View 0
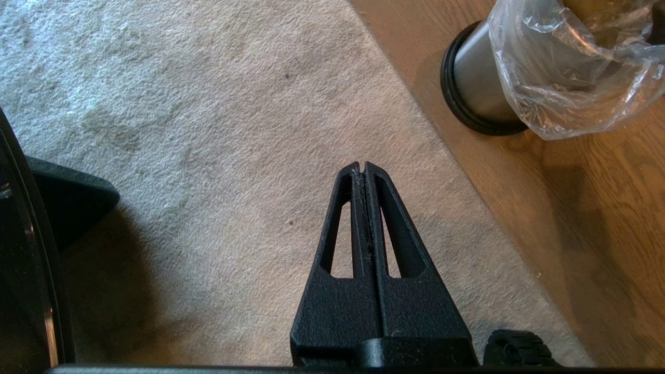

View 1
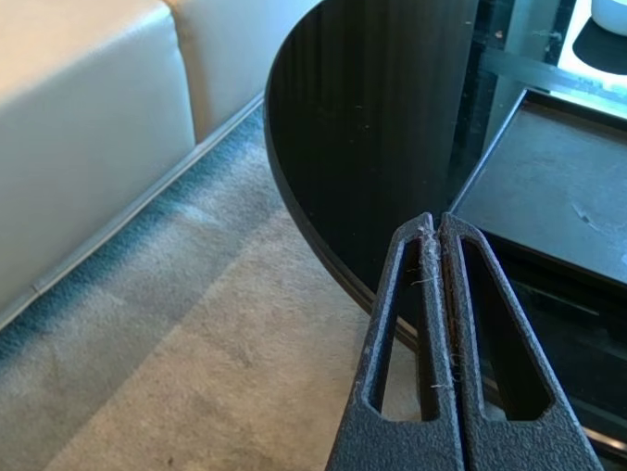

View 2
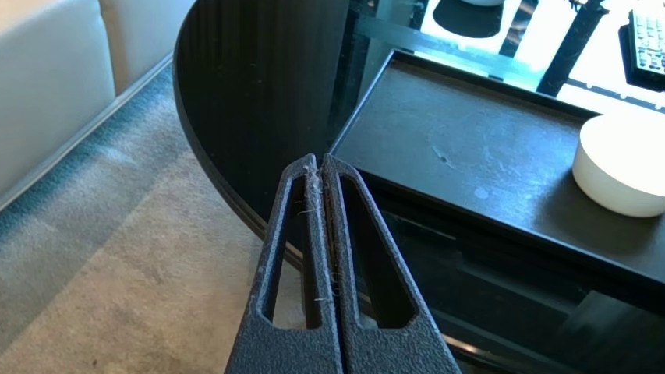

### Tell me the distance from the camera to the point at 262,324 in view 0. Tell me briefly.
Looks like 64.3 centimeters.

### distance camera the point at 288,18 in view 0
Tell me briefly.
Somewhere near 67.3 centimeters.

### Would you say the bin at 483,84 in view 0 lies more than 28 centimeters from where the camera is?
yep

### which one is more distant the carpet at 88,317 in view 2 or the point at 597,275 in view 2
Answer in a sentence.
That would be the carpet at 88,317 in view 2.

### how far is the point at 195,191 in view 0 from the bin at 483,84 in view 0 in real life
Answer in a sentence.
I'd say 55.6 centimeters.

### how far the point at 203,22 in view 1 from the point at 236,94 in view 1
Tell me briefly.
~18.5 centimeters

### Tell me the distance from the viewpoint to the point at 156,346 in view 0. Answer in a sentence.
That's 64.2 centimeters.

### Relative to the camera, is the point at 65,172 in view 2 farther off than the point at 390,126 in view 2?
yep

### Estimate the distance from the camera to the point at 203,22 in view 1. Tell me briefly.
Maybe 101.8 centimeters.

